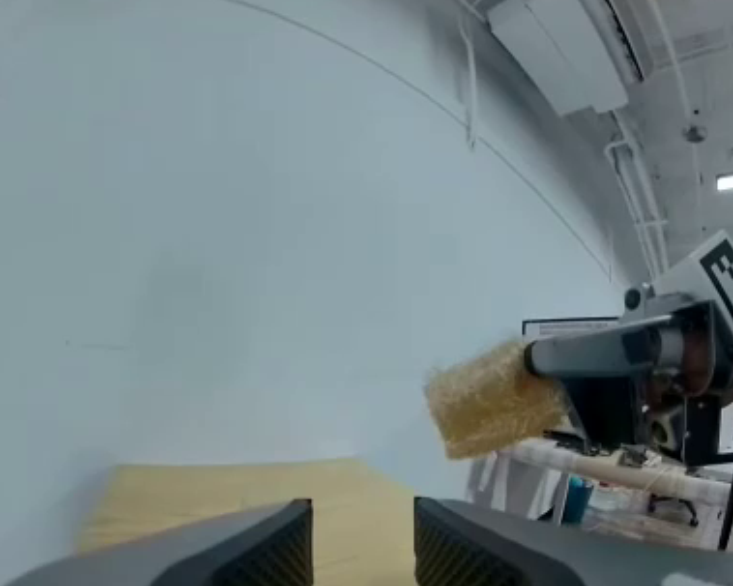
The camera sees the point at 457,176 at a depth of 115.6 cm.
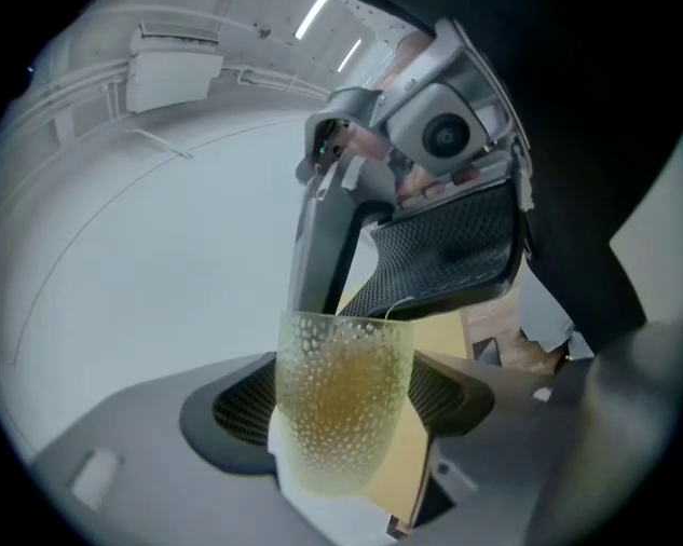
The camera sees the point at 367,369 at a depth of 6.6 cm.
